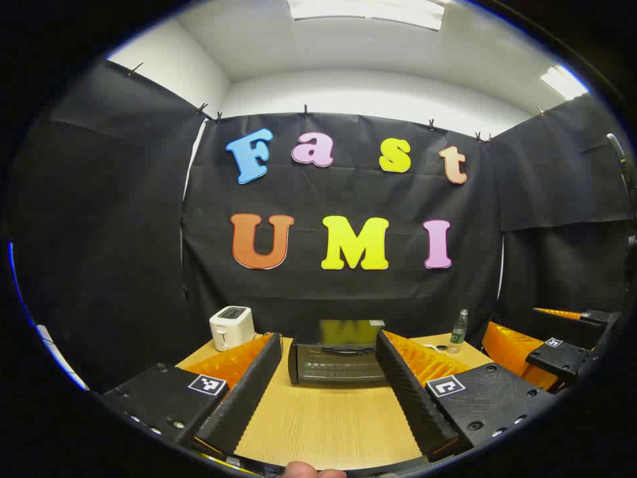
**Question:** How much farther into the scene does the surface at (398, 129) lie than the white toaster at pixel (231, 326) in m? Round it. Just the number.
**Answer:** 0.38

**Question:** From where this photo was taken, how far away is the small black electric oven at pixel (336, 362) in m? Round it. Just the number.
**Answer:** 0.44

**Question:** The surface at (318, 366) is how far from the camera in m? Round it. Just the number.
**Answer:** 0.44

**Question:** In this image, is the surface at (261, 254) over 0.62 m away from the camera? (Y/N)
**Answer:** Y

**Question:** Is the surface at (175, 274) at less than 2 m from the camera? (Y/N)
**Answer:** Y

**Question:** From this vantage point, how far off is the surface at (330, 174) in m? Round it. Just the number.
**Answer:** 0.97

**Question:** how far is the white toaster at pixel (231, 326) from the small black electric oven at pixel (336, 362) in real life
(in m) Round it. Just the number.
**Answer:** 0.37

